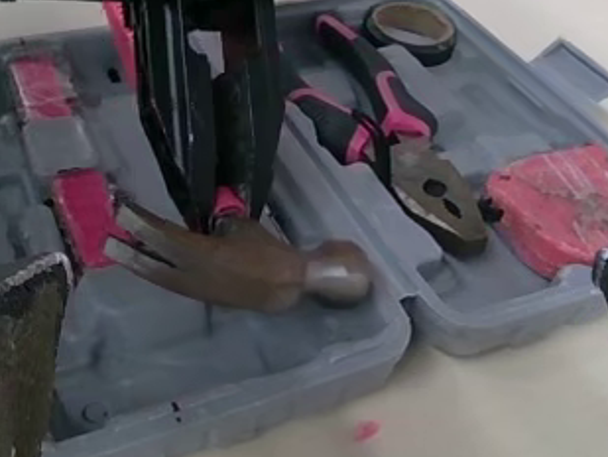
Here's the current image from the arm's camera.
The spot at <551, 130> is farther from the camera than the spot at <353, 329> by 9 cm.
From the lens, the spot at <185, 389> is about 21 cm away.
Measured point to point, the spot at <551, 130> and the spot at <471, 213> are 7 cm apart.
